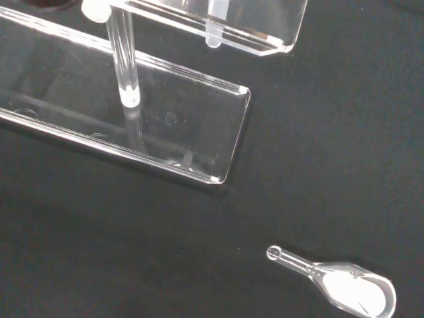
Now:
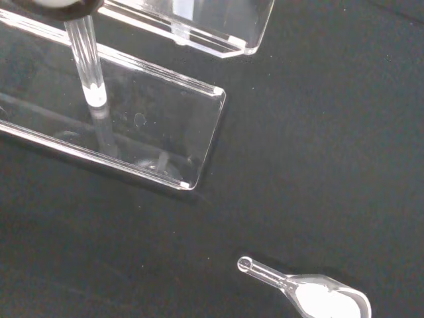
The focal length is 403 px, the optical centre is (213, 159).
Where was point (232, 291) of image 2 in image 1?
[262, 278]
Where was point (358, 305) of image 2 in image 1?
[383, 290]
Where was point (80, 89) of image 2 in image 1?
[115, 92]
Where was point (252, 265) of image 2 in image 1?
[280, 254]
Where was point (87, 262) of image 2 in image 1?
[126, 251]
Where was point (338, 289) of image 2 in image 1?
[364, 275]
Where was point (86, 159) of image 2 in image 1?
[123, 157]
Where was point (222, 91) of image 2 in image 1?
[247, 89]
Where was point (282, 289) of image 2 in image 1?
[310, 276]
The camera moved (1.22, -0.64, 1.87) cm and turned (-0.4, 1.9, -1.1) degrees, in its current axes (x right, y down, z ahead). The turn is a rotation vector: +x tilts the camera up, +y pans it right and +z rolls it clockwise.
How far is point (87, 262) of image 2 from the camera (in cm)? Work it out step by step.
Match in image 1: (126, 251)
Lens distortion: small
With the camera's turn undone = (126, 251) rotated by (0.4, -1.9, 1.1) degrees = (110, 247)
Parallax in x = 110 - 87 = 23 px
Pixels from centre = 110 - 213 = -103 px
Depth = (focal length * move right - pixels from centre * move ahead) / parallax = (403 * 1.22 - (-103) * 1.87) / 23 = (491.66 - (-192.61)) / 23 = 684.27 / 23 = 29.8 cm
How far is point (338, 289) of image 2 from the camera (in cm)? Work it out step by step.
Match in image 1: (364, 275)
Lens distortion: small
With the camera's turn undone = (364, 275) rotated by (0.4, -1.9, 1.1) degrees = (346, 273)
Parallax in y = 273 - 289 = -16 px
Pixels from centre = 273 - 159 = 114 px
Depth = (focal length * move down - pixels from centre * move ahead) / parallax = (403 * (-0.64) - 114 * 1.87) / (-16) = (-257.92 - 213.18) / (-16) = -471.1 / (-16) = 29.4 cm
